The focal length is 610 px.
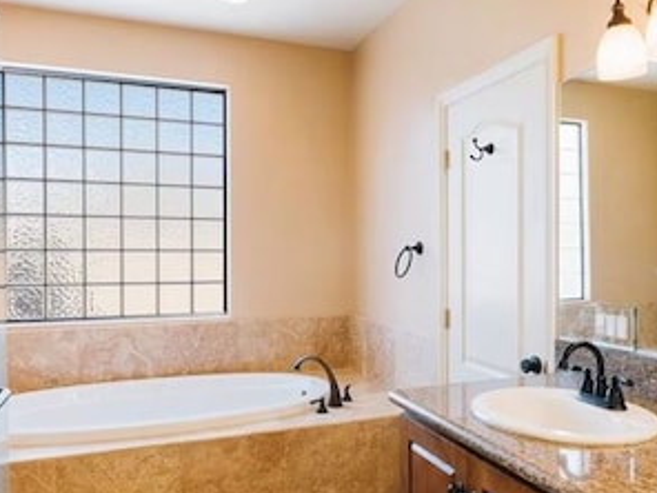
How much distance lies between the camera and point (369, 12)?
3497mm

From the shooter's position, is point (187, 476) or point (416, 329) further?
point (416, 329)

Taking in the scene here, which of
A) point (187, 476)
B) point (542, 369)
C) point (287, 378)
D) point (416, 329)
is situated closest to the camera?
point (542, 369)

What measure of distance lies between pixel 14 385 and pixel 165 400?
0.81 meters

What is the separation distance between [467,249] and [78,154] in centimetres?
254

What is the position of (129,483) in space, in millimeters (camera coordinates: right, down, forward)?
(-776, 958, 2546)

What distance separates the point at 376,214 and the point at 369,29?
1114 millimetres

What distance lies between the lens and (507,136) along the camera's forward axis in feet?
7.70

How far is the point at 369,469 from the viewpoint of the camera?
2.82 meters

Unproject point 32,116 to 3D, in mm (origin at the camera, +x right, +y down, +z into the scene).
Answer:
(-1687, -744, 3895)

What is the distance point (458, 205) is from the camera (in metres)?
2.76

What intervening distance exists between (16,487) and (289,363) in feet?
6.18

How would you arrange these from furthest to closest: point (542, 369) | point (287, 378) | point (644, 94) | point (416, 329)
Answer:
point (287, 378) > point (416, 329) > point (542, 369) > point (644, 94)

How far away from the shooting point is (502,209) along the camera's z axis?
2382mm

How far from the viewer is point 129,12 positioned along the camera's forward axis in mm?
3667

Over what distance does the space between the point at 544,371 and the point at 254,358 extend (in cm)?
233

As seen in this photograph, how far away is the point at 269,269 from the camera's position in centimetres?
407

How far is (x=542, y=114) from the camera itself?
2109mm

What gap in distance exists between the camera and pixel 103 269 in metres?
4.03

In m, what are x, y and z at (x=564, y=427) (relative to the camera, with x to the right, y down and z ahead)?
(0.62, 0.47, 1.51)

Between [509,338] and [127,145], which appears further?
[127,145]

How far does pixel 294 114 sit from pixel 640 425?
3.24 metres

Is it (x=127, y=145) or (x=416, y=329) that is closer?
(x=416, y=329)
